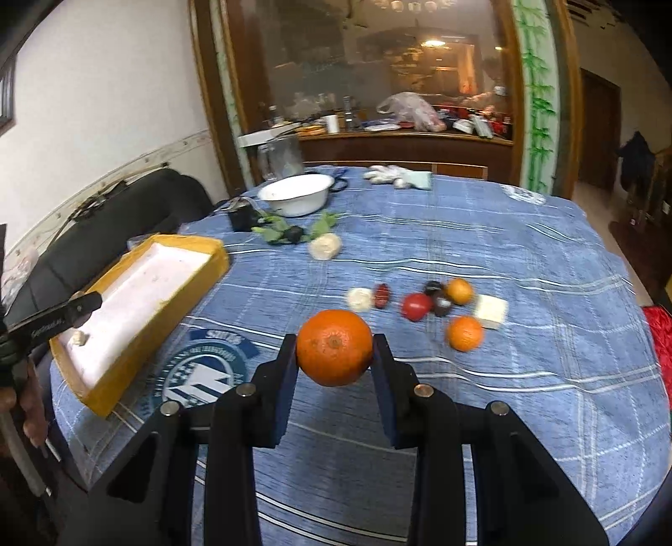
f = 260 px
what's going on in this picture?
a black gripper is holding an orange above a table with a blue cloth, with small fruits, a white bowl and a yellow-edged box on it.
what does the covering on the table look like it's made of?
woven fabric, kind of like denim
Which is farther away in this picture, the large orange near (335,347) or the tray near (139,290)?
the tray
